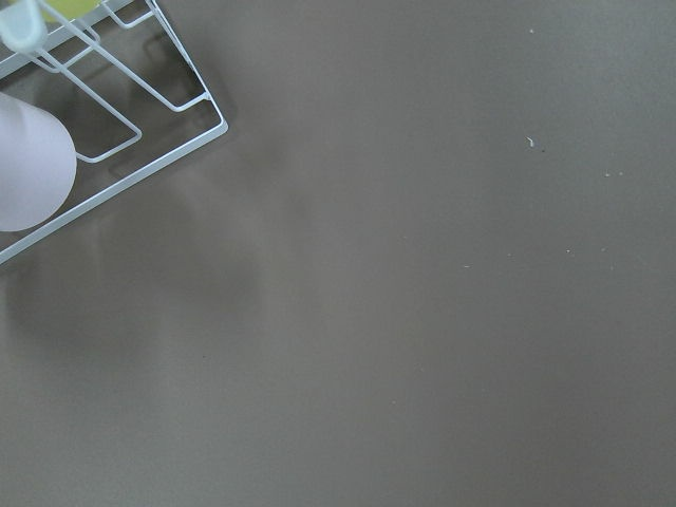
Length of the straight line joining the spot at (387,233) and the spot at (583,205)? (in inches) 5.7in
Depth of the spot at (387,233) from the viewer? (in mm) 359mm
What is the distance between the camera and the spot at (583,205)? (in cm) 35.8cm
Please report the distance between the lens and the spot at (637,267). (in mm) 353mm
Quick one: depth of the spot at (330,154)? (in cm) 36.5cm
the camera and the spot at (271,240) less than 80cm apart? yes
